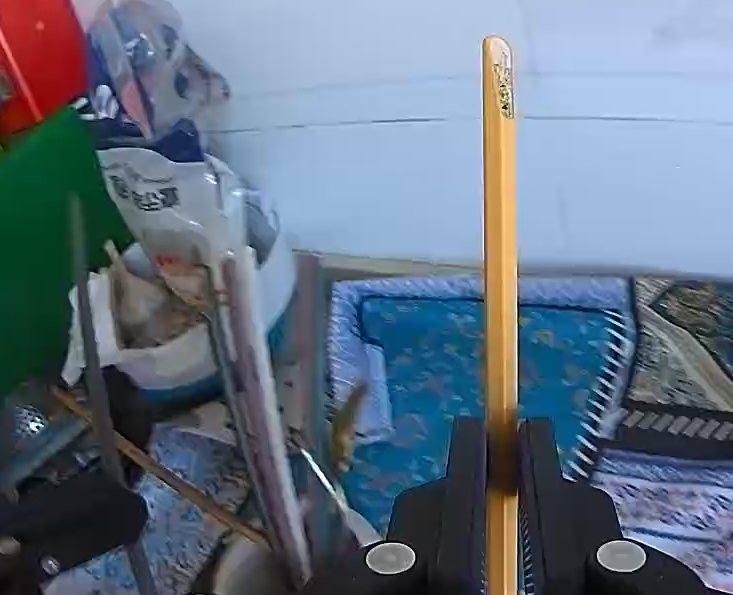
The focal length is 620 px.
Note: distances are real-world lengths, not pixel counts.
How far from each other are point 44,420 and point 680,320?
0.510 m

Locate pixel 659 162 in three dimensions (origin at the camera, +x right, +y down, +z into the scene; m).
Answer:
(0.169, -0.080, 0.325)

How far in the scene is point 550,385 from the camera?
41.7cm

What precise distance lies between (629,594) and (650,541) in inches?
11.40

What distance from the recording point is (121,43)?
1.157 feet

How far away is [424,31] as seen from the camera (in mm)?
350

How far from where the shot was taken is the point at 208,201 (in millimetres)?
419

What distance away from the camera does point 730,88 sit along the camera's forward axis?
0.269 metres

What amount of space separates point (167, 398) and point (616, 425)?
1.100 ft

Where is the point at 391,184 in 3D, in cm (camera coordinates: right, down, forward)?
(1.8, -8.4, 45.6)

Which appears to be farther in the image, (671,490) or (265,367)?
(671,490)

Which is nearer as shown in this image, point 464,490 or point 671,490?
point 464,490

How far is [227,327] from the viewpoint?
302mm

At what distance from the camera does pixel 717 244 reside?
33.9cm

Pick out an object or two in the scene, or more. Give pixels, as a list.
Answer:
- yellow chopstick (499, 223)

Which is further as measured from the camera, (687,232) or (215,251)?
(215,251)

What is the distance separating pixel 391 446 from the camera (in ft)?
1.405

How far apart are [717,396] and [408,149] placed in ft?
0.893
